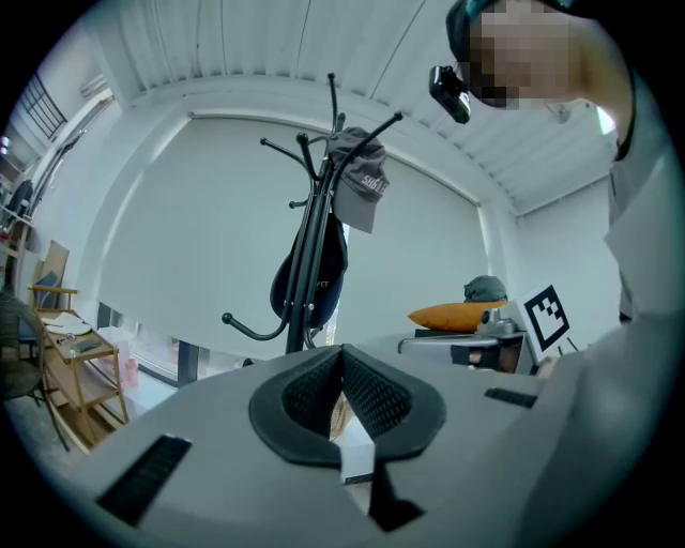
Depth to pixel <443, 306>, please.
26.9 inches
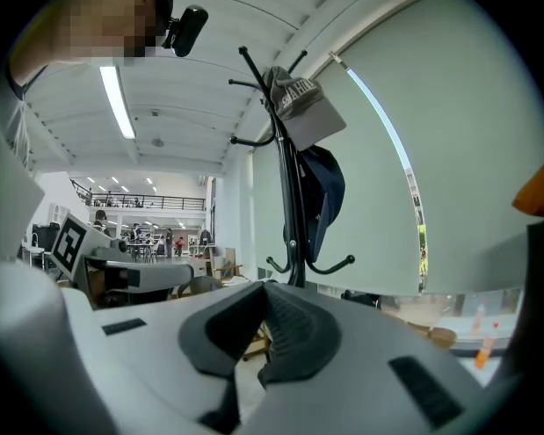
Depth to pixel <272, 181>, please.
60.0 inches
